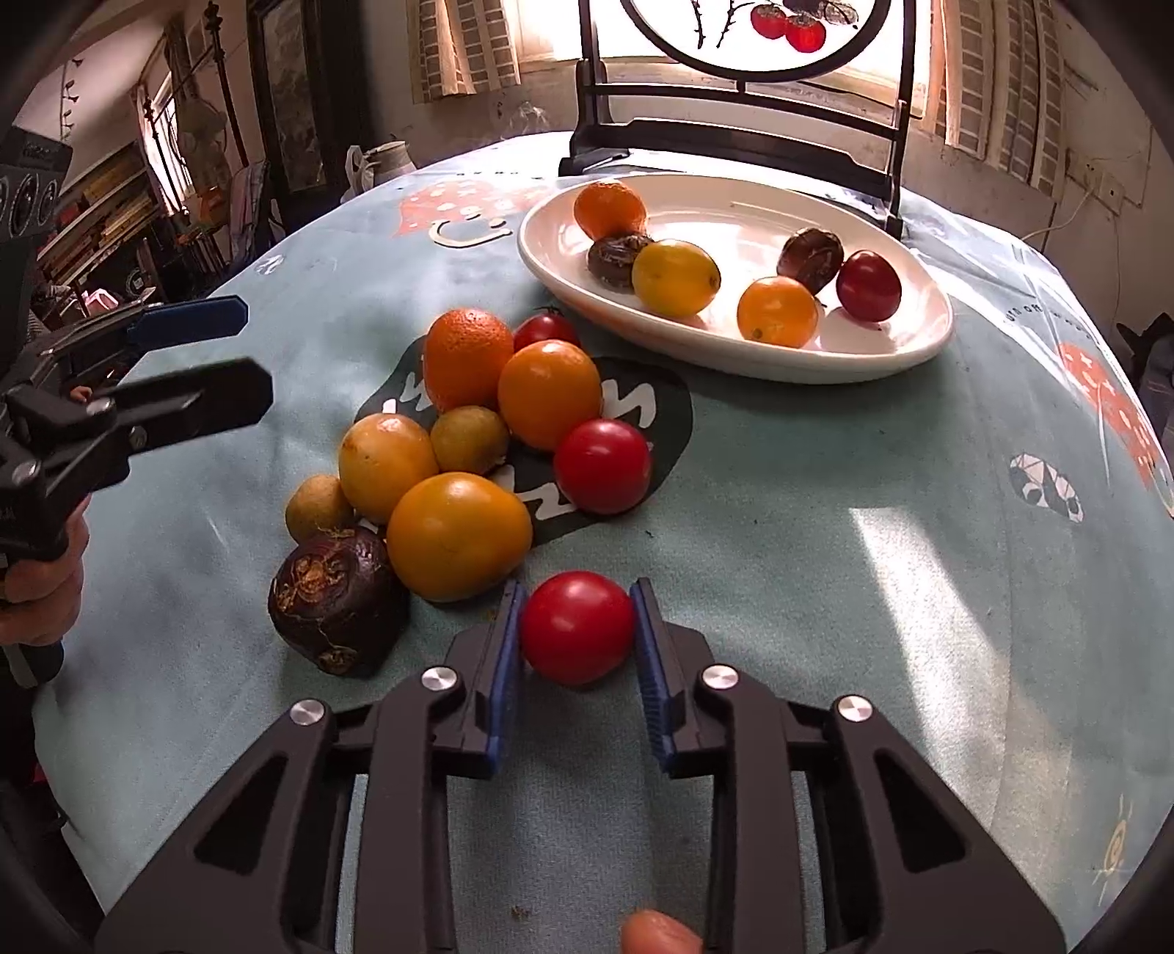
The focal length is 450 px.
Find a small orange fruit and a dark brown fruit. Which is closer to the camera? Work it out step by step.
Small orange fruit: at (548, 389), depth ≈ 14.7 cm
Dark brown fruit: at (336, 594), depth ≈ 10.9 cm
Depths: 10.9 < 14.7
Answer: dark brown fruit
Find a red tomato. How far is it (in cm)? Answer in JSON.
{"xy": [577, 624], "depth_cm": 10.2}
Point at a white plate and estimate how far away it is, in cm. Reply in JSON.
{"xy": [743, 223], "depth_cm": 28.6}
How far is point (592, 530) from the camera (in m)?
0.144
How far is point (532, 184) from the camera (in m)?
0.380
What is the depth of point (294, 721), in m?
0.059
